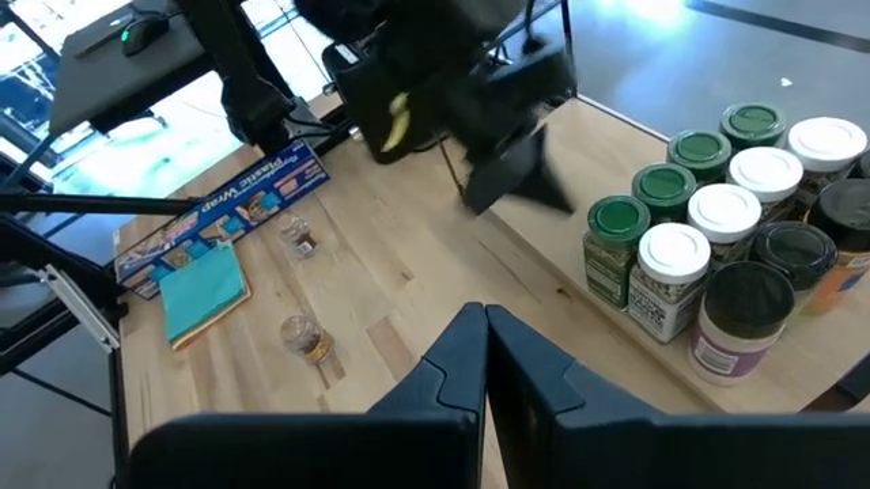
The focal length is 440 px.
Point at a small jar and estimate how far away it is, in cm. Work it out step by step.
Position in the image: (723, 204)
Edges: (702, 233), (760, 204)
Size in pixels = sqrt((760 - 702)^2 + (233 - 204)^2) = 65 px
True size ≈ 4.3 cm
Depth = focal length * true size / size in pixels = 440 * 4.3 / 65 = 29.1 cm
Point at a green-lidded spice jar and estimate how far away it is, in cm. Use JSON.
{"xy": [617, 218], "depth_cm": 33.3}
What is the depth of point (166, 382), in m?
0.579
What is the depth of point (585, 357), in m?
0.432
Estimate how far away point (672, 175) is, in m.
0.336
